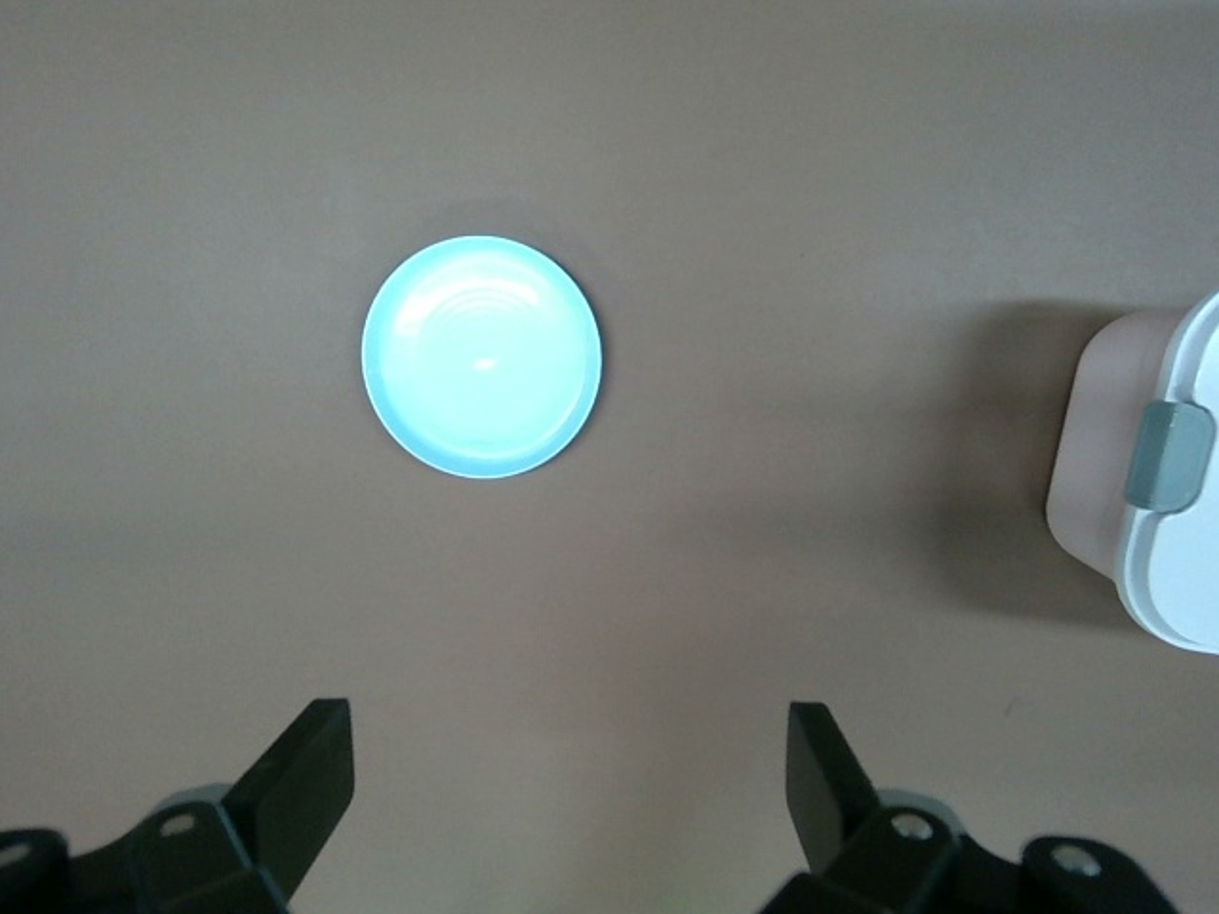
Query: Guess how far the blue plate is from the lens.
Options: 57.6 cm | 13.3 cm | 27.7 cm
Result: 57.6 cm
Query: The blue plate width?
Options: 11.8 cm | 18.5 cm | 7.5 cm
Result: 18.5 cm
